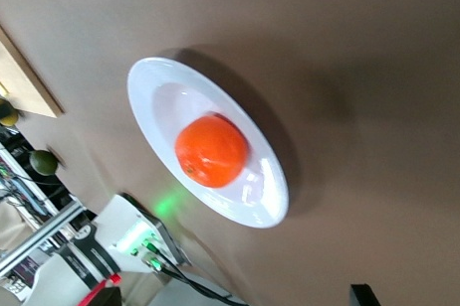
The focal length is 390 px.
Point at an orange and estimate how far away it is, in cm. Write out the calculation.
Position in the image: (212, 148)
Opposite edges: (187, 127), (236, 176)
Size in pixels = √((236 − 187)² + (176 − 127)²) = 69 px
Actual size ≈ 6.9 cm
Distance = focal length × actual size ÷ size in pixels = 390 × 6.9 ÷ 69 = 39.0 cm
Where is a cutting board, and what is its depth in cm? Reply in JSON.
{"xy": [8, 70], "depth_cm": 78.7}
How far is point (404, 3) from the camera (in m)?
0.211
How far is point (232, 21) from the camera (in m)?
0.304
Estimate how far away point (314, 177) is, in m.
0.368
